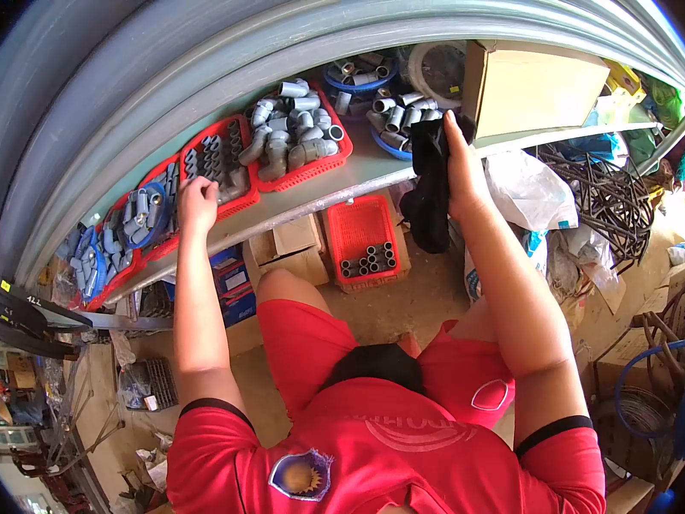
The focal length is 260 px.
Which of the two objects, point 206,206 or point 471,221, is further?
point 206,206

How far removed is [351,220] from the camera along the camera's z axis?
94.0cm

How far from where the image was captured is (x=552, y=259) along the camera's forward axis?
0.90 meters

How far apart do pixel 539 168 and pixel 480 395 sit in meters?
0.69

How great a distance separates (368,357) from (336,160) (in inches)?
15.94

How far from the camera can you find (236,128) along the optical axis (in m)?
0.56

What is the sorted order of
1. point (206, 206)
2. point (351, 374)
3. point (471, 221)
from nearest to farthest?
point (471, 221), point (206, 206), point (351, 374)

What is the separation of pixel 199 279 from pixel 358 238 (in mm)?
625

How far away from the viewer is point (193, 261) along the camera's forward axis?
1.273 feet

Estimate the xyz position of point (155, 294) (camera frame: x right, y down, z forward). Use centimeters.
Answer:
(-76.5, 14.5, 86.9)

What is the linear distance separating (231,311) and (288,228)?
378mm

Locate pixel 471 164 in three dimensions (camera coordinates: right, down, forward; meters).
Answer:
(0.158, -0.114, 0.281)

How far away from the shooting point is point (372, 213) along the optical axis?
3.062ft

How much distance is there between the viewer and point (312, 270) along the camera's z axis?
88.6cm

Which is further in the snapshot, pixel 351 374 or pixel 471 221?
pixel 351 374

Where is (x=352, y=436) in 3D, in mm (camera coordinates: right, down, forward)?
(11, 201, 245)

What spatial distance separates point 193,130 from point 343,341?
2.233 ft

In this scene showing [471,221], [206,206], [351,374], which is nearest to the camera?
[471,221]

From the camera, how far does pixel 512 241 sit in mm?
275

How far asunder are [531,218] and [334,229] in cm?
65.9

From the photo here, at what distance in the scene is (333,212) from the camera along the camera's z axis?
3.013ft

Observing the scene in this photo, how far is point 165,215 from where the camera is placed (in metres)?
0.53
